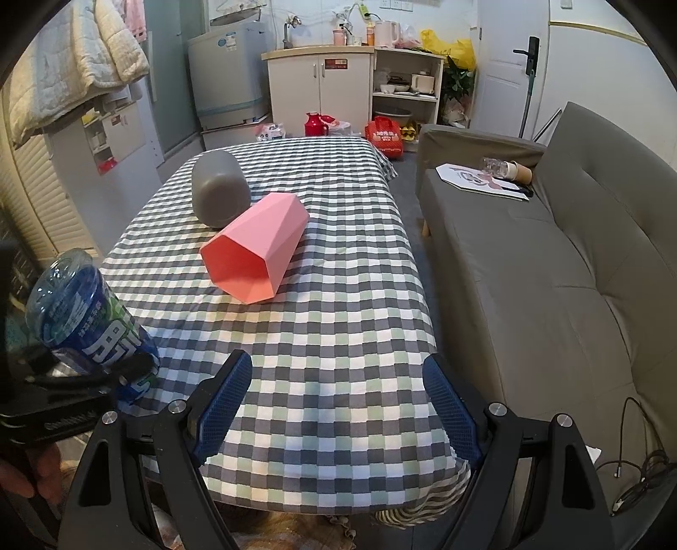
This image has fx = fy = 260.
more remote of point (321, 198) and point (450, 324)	point (450, 324)
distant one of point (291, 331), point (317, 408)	point (291, 331)
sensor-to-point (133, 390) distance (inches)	5.3
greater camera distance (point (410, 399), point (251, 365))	point (410, 399)
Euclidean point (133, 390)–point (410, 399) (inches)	7.7
